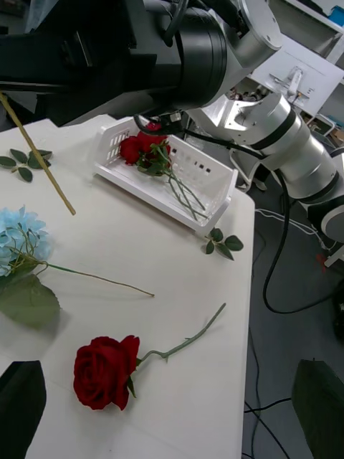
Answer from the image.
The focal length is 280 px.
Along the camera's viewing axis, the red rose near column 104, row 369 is 13 in out.
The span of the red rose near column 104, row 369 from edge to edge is 3 in.
